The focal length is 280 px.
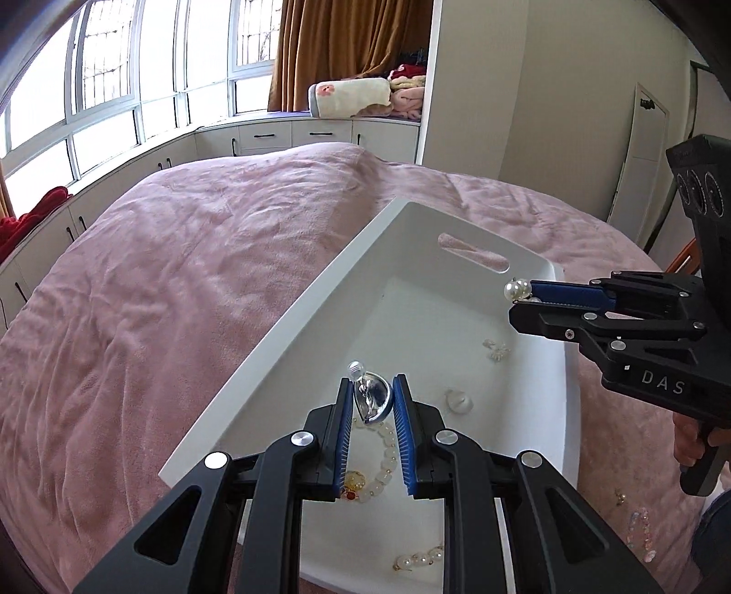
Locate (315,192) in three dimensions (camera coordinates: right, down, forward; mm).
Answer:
(-81, -191, 401)

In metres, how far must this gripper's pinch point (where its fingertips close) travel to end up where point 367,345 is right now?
0.129

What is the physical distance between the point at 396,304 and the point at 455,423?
139 mm

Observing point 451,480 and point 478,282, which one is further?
point 478,282

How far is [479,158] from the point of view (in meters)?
1.076

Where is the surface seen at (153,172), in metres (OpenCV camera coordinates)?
(-1.201, -0.802, 1.066)

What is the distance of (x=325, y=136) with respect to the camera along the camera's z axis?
1349mm

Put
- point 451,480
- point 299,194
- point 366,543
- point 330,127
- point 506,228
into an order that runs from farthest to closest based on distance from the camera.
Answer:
point 330,127 → point 506,228 → point 299,194 → point 366,543 → point 451,480

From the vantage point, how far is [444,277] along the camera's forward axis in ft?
0.982

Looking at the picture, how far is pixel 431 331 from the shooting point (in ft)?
0.922

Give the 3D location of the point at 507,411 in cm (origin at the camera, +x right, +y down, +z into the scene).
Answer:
(12.1, 8.4, 21.3)

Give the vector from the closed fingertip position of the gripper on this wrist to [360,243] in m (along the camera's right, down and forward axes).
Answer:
(-0.005, -0.086, 0.064)

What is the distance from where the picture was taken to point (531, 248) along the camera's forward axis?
45.2 centimetres

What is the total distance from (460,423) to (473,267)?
157 mm

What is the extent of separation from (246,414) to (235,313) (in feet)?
0.507

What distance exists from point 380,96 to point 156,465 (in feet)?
5.375

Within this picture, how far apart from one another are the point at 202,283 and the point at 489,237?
12.17 inches

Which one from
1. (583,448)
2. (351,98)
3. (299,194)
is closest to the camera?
(583,448)

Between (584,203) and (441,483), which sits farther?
(584,203)

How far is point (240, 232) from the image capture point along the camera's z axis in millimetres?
335

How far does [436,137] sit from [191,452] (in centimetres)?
132.5

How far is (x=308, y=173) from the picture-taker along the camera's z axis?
45.9 cm

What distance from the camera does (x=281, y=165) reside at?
53.0cm

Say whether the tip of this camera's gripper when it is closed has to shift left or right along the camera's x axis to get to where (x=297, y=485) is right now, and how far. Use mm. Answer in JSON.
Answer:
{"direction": "left", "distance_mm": 18}

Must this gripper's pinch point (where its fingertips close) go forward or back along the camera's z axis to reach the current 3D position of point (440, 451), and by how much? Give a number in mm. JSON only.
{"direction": "back", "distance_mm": 59}

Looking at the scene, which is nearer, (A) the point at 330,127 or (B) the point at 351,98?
(B) the point at 351,98

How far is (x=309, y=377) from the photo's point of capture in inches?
6.94
